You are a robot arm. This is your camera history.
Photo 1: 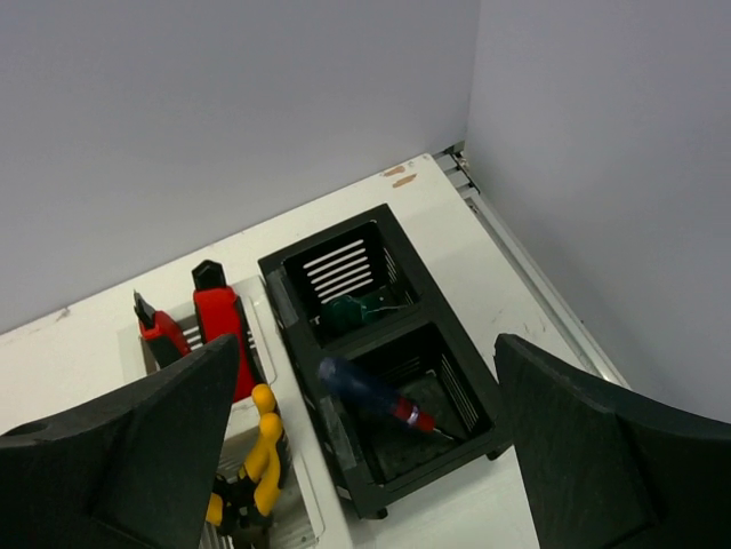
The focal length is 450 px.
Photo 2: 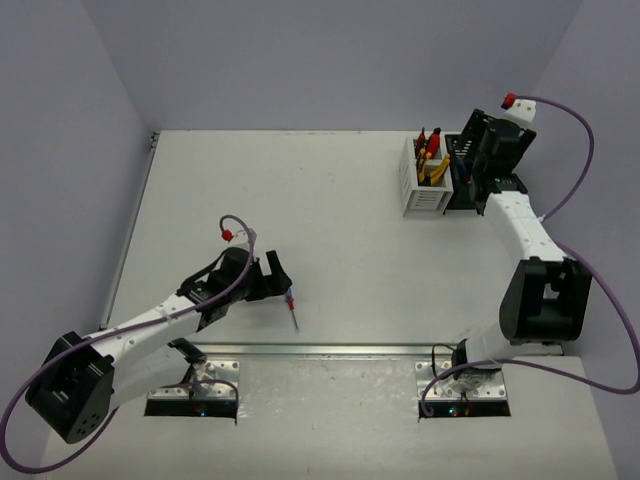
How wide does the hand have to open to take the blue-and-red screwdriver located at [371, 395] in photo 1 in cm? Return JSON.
{"answer_cm": 1.9}
